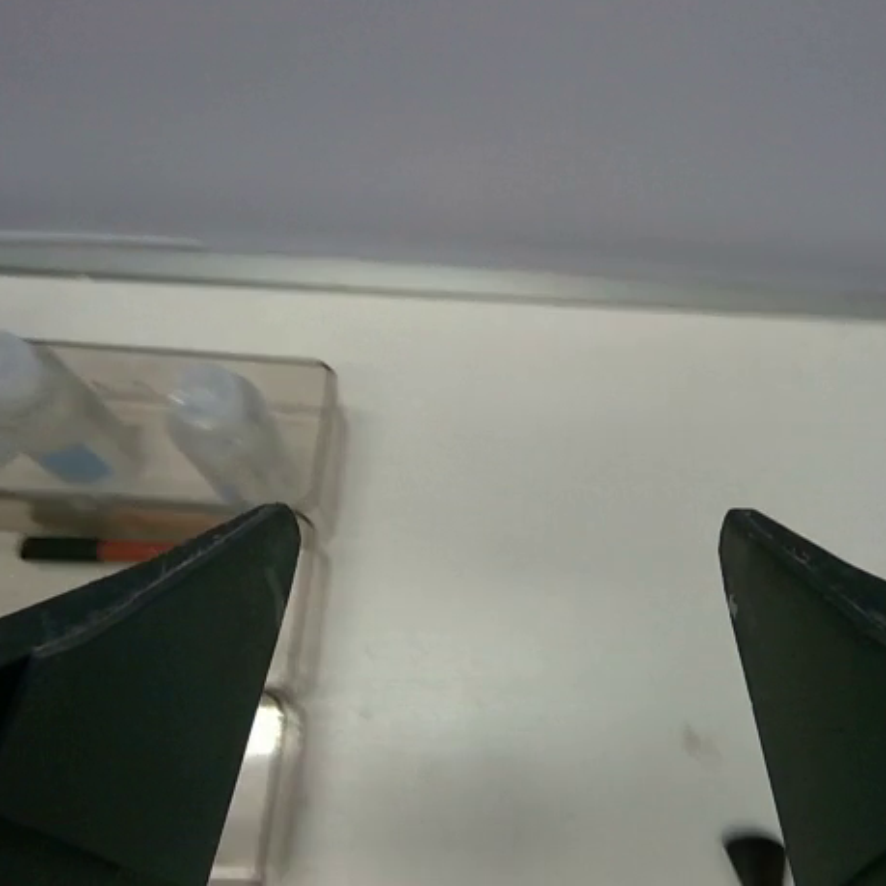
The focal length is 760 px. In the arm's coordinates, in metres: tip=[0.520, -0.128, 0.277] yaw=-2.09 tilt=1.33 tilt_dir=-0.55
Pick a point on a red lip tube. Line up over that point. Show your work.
Red lip tube: pixel (101, 547)
Where the gripper would land: (458, 684)
Offset right in the picture: about -0.182 m
Offset up in the picture: about 0.060 m
Picture right, in the arm's axes = (cos(yaw), sin(yaw)) = (cos(-2.09), sin(-2.09)) = (-0.496, -0.868)
Picture up, in the arm's axes = (-sin(yaw), cos(yaw)) = (0.868, -0.496)
Move = offset right * picture right + offset up * picture up = -0.182 * (-0.496, -0.868) + 0.060 * (0.868, -0.496) = (0.142, 0.128) m
Target = tip + move = (0.520, -0.128) + (0.142, 0.128) = (0.662, 0.000) m
Length of the move = sqrt(0.142^2 + 0.128^2) = 0.191 m
Lined up before the move (within 0.02 m)? 0.191 >= 0.02, so no
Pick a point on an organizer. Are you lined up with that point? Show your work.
Organizer: pixel (323, 377)
Where the gripper would land: (458, 684)
Offset right in the picture: about -0.085 m
Offset up in the picture: about 0.165 m
Picture right, in the arm's axes = (cos(yaw), sin(yaw)) = (cos(-2.09), sin(-2.09)) = (-0.496, -0.868)
Picture up, in the arm's axes = (-sin(yaw), cos(yaw)) = (0.868, -0.496)
Move = offset right * picture right + offset up * picture up = -0.085 * (-0.496, -0.868) + 0.165 * (0.868, -0.496) = (0.185, -0.008) m
Target = tip + move = (0.520, -0.128) + (0.185, -0.008) = (0.705, -0.136) m
Length of the move = sqrt(0.185^2 + (-0.008)^2) = 0.185 m
Lined up (within 0.02 m)? 0.185 >= 0.02, so no
